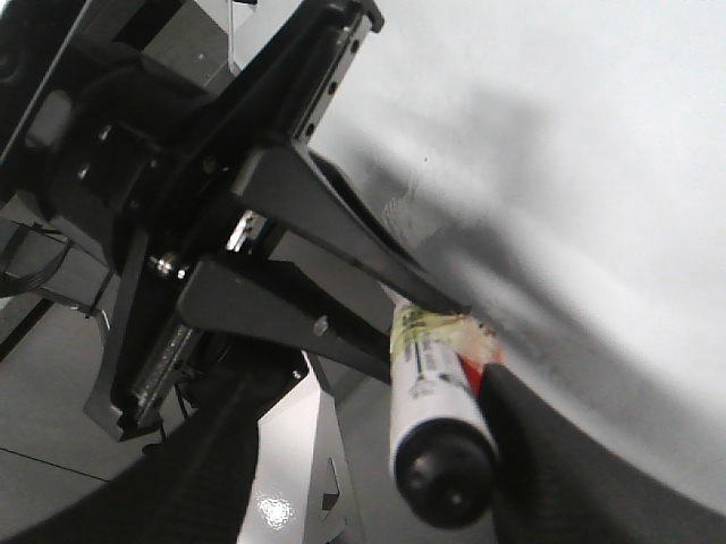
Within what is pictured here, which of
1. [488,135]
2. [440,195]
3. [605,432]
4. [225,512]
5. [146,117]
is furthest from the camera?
[440,195]

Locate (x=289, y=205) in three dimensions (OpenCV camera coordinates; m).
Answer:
(-0.022, -0.015, 0.157)

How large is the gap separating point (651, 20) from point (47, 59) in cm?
18.0

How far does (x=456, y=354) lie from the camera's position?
0.412ft

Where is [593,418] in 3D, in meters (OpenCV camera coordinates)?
(0.090, 0.063, 0.223)

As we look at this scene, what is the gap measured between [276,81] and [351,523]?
0.241 metres

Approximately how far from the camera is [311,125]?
176mm

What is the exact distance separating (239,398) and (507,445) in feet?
0.155

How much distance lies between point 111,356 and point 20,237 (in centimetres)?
33.2

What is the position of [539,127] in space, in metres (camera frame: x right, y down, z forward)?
(0.072, -0.056, 0.235)

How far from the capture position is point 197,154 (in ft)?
0.533

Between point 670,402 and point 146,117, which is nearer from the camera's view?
point 146,117

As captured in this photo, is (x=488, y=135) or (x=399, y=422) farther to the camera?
(x=488, y=135)

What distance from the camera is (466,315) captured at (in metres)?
0.151

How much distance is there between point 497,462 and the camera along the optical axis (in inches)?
3.68

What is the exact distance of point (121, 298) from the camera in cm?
17.0

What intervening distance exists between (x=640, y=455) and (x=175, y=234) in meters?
0.180

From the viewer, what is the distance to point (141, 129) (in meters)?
0.161

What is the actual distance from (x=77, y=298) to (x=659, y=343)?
0.509 metres

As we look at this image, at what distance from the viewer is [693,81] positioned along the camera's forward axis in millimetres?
169

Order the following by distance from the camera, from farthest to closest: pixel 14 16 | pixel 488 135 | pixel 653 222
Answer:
pixel 488 135, pixel 653 222, pixel 14 16

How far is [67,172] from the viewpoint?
0.167 m

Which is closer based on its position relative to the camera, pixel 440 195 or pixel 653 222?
pixel 653 222
